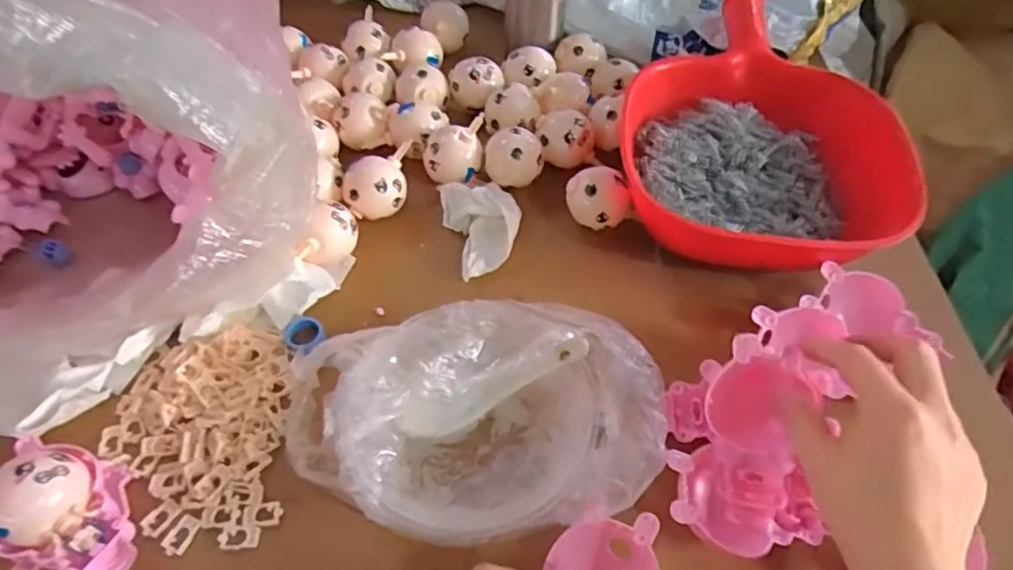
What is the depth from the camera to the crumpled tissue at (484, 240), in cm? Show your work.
Edges: (466, 184), (466, 281)
Physical span across the view: about 7.5 cm
Span in the image = 281 - 184 = 97 px
Focal length: about 620 px
Distance = focal length * physical span / span in the image = 620 * 7.5 / 97 = 47.9 cm
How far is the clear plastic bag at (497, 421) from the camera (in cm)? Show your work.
Edges: (284, 424), (667, 421)
Physical span across the view: about 22.9 cm
Span in the image = sqrt((667 - 284)^2 + (424 - 421)^2) = 383 px
Distance = focal length * physical span / span in the image = 620 * 22.9 / 383 = 37.1 cm
